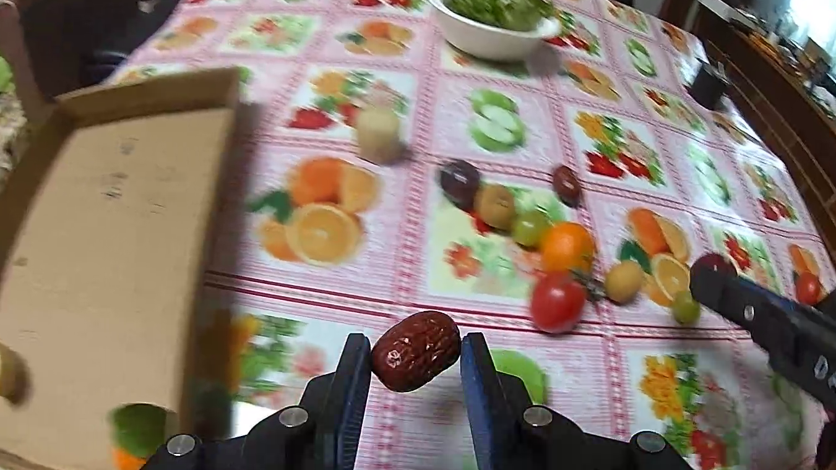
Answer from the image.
Dragging a cursor across the photo from the right edge to the left edge, which would it pass first, the tomato at pixel (557, 302) or the wrinkled red date?
The tomato.
If you stood behind the lens, would the wrinkled red date be on your right compared to the tomato at pixel (557, 302)?
No.
First claim: the tomato at pixel (557, 302) is closer to the camera than the wrinkled red date. Second claim: the wrinkled red date is closer to the camera than the tomato at pixel (557, 302). Which should be rejected, the first claim or the second claim?
The first claim.
Which half of the picture (right or left) would you mask so that the part of the cardboard box at pixel (93, 237) disappears?
Left.
Which direction, left or right, would a camera pan that heads away from the cardboard box at pixel (93, 237)?
Right.
